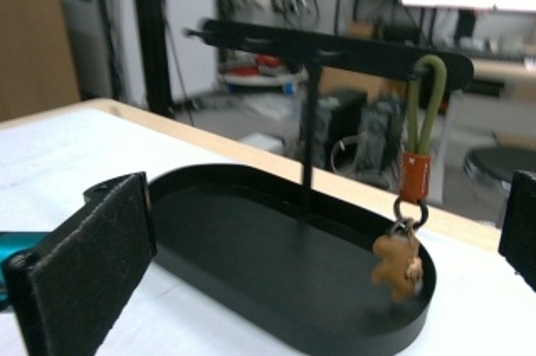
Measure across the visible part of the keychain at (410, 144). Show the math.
Physical size: about 18.9 cm
Endpoints: (393, 299), (421, 57)
Apparent size = sqrt((421 - 393)^2 + (299 - 57)^2) = 244 px
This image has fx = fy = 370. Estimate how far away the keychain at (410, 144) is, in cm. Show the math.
Distance from the camera = focal length * physical size / apparent size = 370 * 18.9 / 244 = 28.7 cm
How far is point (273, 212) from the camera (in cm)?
40.0
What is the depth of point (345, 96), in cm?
183.8
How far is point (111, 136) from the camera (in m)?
0.562
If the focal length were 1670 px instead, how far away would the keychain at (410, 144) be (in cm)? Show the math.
Distance from the camera = focal length * physical size / apparent size = 1670 * 18.9 / 244 = 129.4 cm
